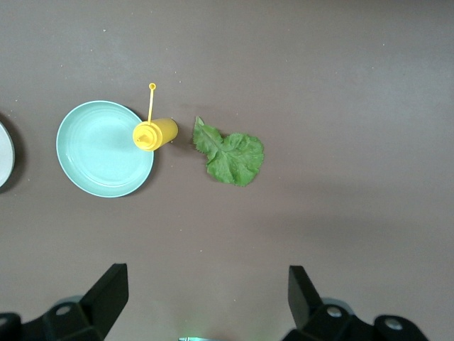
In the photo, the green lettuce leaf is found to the right of the gripper.
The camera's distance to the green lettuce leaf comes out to 0.572 m.
